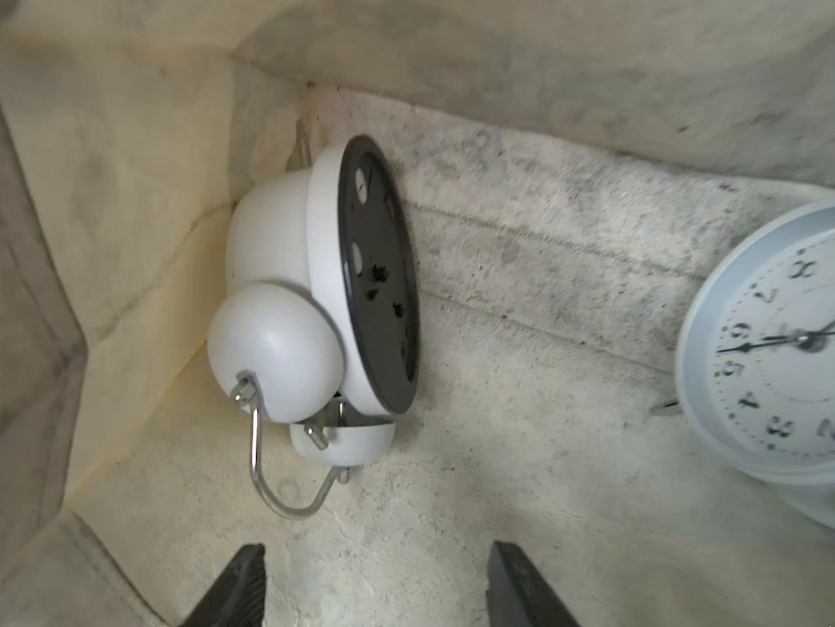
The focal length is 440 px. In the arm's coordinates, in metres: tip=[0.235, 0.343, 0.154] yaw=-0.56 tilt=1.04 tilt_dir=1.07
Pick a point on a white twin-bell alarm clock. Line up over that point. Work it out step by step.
White twin-bell alarm clock: at (320, 297)
Going straight down, the gripper lands at: (408, 585)
Offset right in the image ≈ -0.026 m
Offset up in the image ≈ 0.081 m
Image right, in the arm's axes = (cos(yaw), sin(yaw)) = (cos(-0.56), sin(-0.56)) = (0.847, -0.531)
Image up, in the arm's axes = (-sin(yaw), cos(yaw)) = (0.531, 0.847)
Move = offset right × image right + offset up × image up = -0.026 × (0.847, -0.531) + 0.081 × (0.531, 0.847) = (0.021, 0.082) m
Goal = tip + move = (0.235, 0.343) + (0.021, 0.082) = (0.256, 0.425) m
Distance to move = √(0.021² + 0.082²) = 0.085 m
Lined up before moving (within 0.02 m)? 0.085 ≥ 0.02, so no
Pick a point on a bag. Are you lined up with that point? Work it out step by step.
Bag: at (515, 441)
Going straight down, the gripper lands at: (408, 585)
Offset right in the image ≈ 0.058 m
Offset up in the image ≈ 0.062 m
Image right, in the arm's axes = (cos(yaw), sin(yaw)) = (cos(-0.56), sin(-0.56)) = (0.847, -0.531)
Image up, in the arm's axes = (-sin(yaw), cos(yaw)) = (0.531, 0.847)
Move = offset right × image right + offset up × image up = 0.058 × (0.847, -0.531) + 0.062 × (0.531, 0.847) = (0.082, 0.022) m
Goal = tip + move = (0.235, 0.343) + (0.082, 0.022) = (0.317, 0.365) m
Distance to move = √(0.082² + 0.022²) = 0.085 m
Lined up (within 0.02 m)? 0.085 ≥ 0.02, so no
